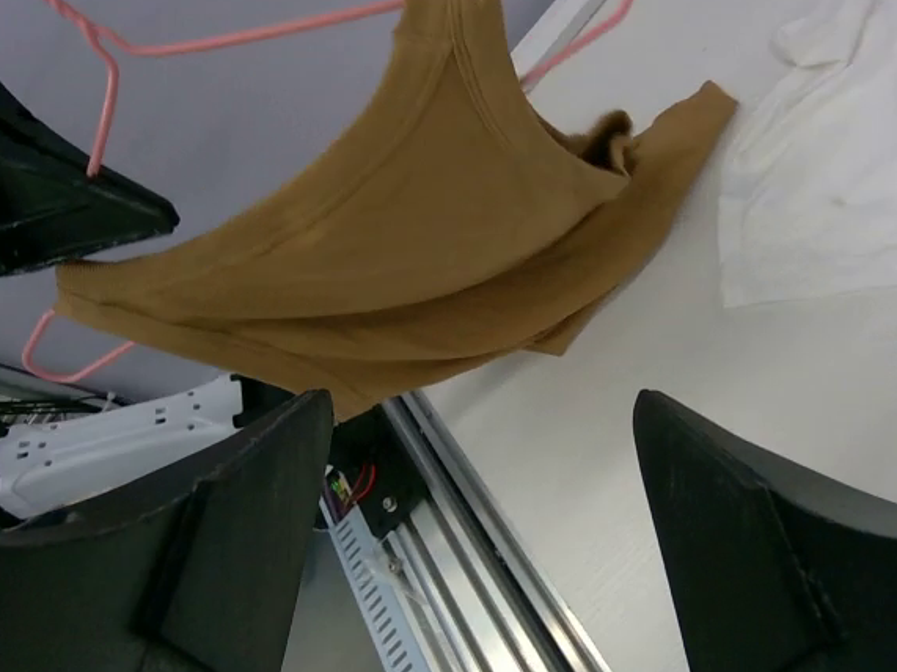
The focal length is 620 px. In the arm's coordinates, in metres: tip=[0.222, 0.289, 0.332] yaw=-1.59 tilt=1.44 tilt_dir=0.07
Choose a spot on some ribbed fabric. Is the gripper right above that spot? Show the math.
Ribbed fabric: at (456, 236)
Spot straight below the gripper: (781, 572)
Error right in the image ≈ -0.088 m
Error up in the image ≈ 0.156 m
Image right, in the arm's axes = (cos(yaw), sin(yaw)) = (cos(-1.59), sin(-1.59)) = (-0.019, -1.000)
Image up, in the arm's axes = (-sin(yaw), cos(yaw)) = (1.000, -0.019)
Move = error right · image right + error up · image up = -0.088 · (-0.019, -1.000) + 0.156 · (1.000, -0.019) = (0.158, 0.085) m
New position = tip + move = (0.222, 0.289) + (0.158, 0.085) = (0.380, 0.374) m
Length of the move = √(0.158² + 0.085²) = 0.179 m
Lined up (within 0.02 m)? 0.179 ≥ 0.02, so no
